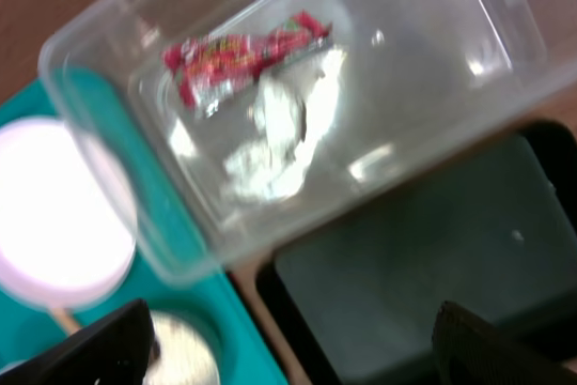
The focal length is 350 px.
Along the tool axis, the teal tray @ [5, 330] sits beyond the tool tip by 21 centimetres.
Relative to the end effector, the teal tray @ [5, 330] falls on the left.
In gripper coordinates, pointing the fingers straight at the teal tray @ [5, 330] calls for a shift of 32 centimetres left and 23 centimetres down.
